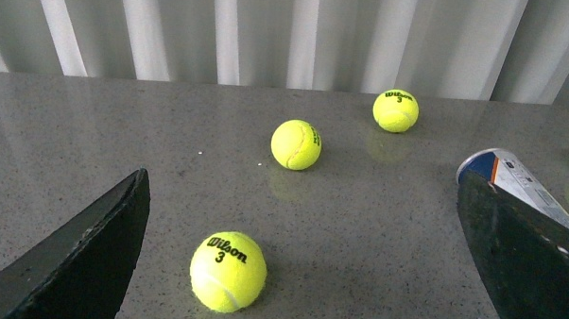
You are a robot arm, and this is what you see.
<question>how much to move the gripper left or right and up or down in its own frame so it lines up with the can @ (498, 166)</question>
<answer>right: 21.7 centimeters and down: 16.3 centimeters</answer>
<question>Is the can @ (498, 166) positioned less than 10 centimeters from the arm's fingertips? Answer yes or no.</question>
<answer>no</answer>
